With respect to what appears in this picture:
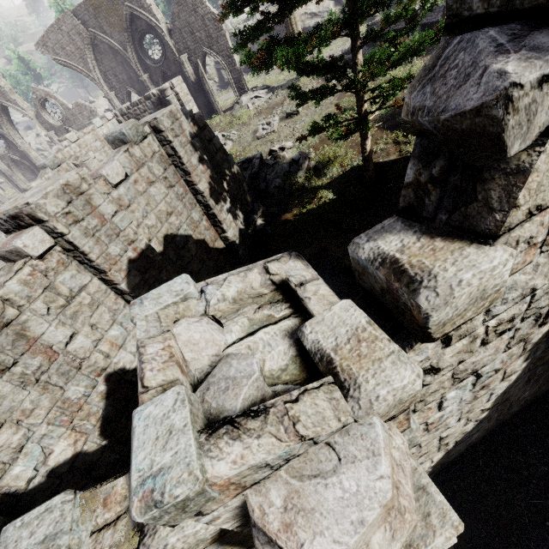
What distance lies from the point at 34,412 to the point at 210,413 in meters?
4.93

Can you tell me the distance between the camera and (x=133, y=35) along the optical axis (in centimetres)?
2023

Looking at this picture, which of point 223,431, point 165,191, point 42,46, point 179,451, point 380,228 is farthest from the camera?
point 42,46

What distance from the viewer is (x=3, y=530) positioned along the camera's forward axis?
2238mm

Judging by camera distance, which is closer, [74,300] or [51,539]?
[51,539]

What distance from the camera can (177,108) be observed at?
814cm

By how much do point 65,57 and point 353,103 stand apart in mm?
23567

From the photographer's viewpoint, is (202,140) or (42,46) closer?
(202,140)

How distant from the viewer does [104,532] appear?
2219 mm

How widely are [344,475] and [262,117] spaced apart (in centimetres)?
2091

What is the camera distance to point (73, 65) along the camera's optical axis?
22.1 m

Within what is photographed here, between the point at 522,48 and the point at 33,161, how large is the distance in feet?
127

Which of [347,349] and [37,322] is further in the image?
[37,322]

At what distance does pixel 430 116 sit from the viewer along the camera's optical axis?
133 cm

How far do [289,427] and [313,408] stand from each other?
15cm

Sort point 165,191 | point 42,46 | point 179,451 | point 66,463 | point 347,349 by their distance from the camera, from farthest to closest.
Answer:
point 42,46 > point 165,191 > point 66,463 > point 347,349 > point 179,451

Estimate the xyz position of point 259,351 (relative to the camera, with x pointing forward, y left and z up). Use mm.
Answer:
(1813, 99, -507)

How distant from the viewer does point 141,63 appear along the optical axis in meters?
21.5

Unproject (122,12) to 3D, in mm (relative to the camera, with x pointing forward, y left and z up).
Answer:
(19156, 10626, 18288)

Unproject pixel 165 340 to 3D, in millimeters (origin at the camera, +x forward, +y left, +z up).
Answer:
(1721, 680, -411)

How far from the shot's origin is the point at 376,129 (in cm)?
1254

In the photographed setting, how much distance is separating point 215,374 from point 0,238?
119 feet

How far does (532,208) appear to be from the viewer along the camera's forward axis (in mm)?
1543
